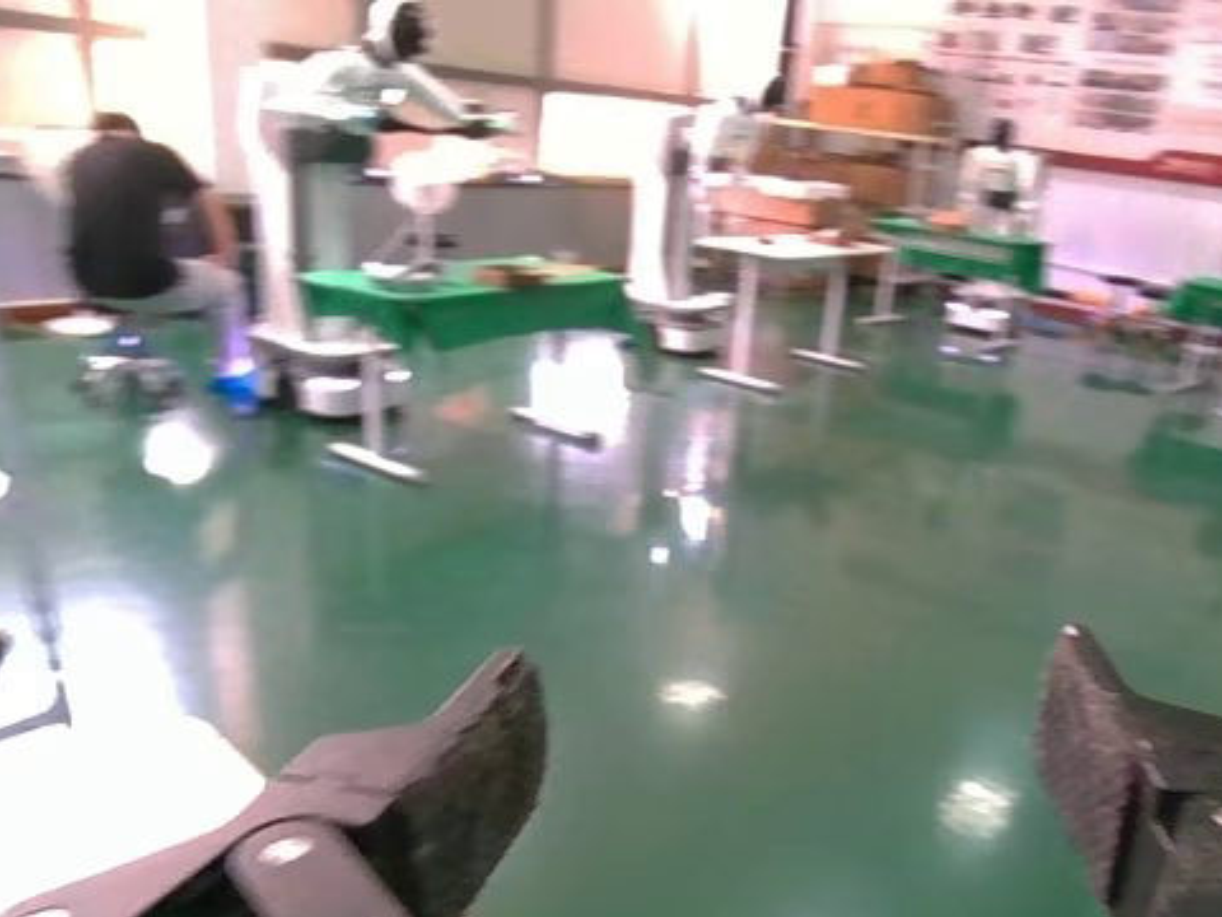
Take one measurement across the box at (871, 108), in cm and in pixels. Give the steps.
Real size ≈ 103.9 cm
Opposite edges: (810, 102), (944, 117)
Size in the image = √((944 - 810)² + (117 - 102)²) = 135 px
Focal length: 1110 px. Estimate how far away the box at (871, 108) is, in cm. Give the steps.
Depth = focal length × real size / size in the image = 1110 × 103.9 / 135 = 854.3 cm
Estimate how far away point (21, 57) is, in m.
5.509
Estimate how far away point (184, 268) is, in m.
4.675
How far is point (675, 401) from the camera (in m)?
5.403
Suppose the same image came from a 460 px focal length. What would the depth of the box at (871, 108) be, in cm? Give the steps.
Depth = focal length × real size / size in the image = 460 × 103.9 / 135 = 354.0 cm
